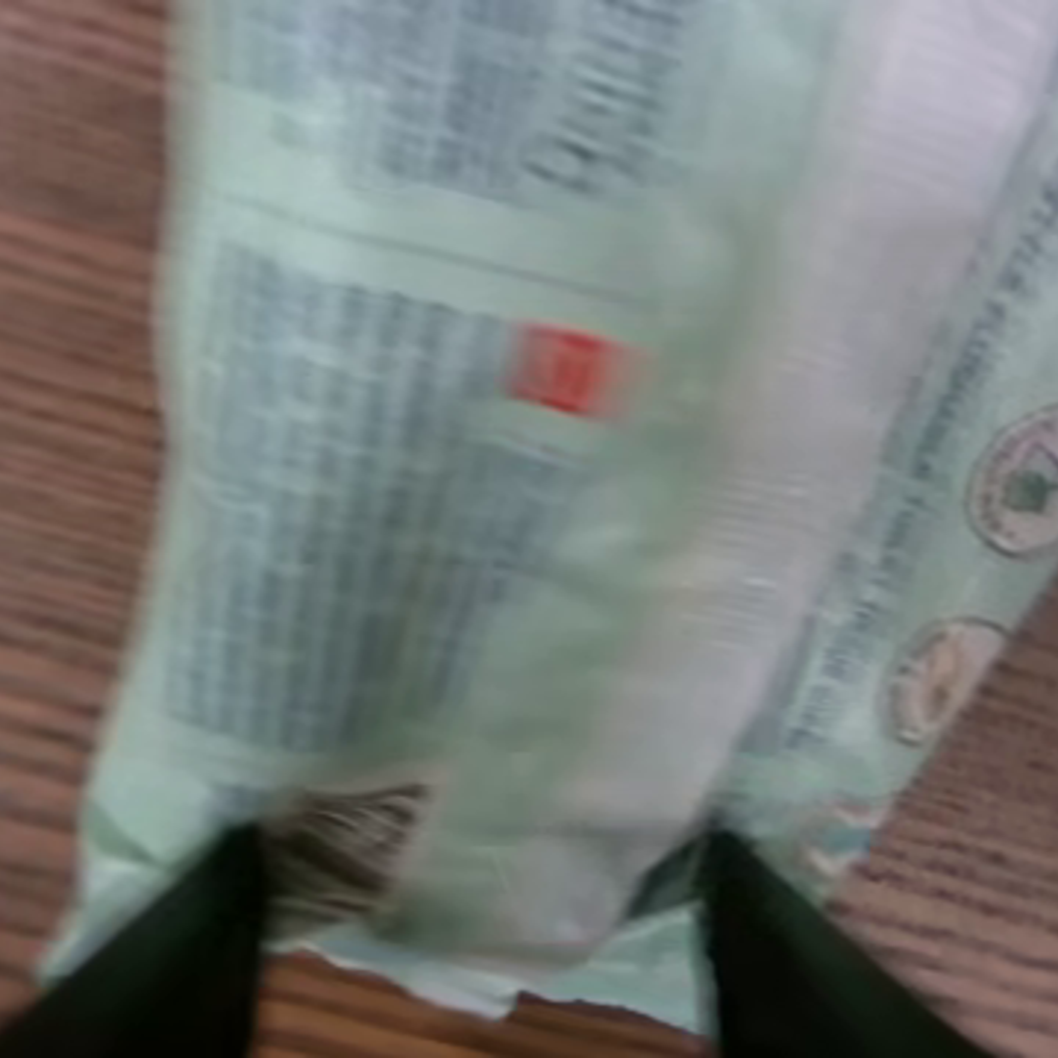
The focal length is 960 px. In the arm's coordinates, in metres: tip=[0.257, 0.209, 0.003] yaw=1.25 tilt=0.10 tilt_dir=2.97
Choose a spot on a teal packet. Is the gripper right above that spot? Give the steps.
Teal packet: at (686, 292)
Spot straight below the gripper: (482, 876)
Offset right in the picture ≈ 0.016 m
Offset up in the picture ≈ 0.058 m
Picture right, in the arm's axes = (cos(yaw), sin(yaw)) = (cos(1.25), sin(1.25)) = (0.315, 0.949)
Picture up, in the arm's axes = (-sin(yaw), cos(yaw)) = (-0.949, 0.315)
Move = offset right · picture right + offset up · picture up = 0.016 · (0.315, 0.949) + 0.058 · (-0.949, 0.315) = (-0.050, 0.033) m
Target = tip + move = (0.257, 0.209) + (-0.050, 0.033) = (0.207, 0.242) m
Length of the move = √((-0.050)² + 0.033²) = 0.060 m
Lined up (within 0.02 m)? 0.060 ≥ 0.02, so no
